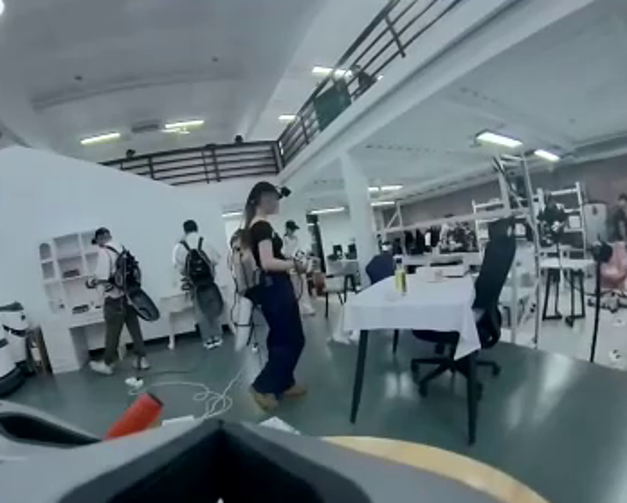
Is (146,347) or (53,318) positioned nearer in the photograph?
(53,318)

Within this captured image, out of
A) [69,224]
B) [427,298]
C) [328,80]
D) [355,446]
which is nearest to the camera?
[355,446]

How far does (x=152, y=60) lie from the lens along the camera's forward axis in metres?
4.25

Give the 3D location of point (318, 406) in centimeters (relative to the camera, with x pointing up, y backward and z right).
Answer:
(-104.6, -171.6, 7.8)

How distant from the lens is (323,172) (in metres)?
4.98

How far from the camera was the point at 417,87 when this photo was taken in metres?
2.69

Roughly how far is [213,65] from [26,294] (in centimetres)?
569.1

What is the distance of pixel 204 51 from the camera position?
4.59 metres

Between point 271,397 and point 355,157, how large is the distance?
341.3cm

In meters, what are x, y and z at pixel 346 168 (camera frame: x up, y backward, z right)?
(1.173, -3.988, 0.495)

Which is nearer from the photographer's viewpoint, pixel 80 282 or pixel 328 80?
pixel 80 282

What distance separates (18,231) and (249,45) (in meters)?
5.40

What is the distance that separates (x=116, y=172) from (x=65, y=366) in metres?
2.86

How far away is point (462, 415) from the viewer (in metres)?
1.44

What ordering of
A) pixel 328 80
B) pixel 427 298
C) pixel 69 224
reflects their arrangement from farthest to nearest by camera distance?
pixel 328 80 → pixel 69 224 → pixel 427 298

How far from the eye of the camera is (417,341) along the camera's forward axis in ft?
8.85

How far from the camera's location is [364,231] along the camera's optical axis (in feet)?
12.89

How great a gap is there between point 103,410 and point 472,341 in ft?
8.52

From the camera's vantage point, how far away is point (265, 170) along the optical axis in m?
5.53

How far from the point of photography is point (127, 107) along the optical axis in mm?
5141

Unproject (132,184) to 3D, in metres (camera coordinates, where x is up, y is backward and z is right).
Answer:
(1.051, -3.298, -2.502)

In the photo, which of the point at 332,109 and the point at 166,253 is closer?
the point at 166,253

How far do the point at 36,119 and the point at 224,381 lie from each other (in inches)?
283.47
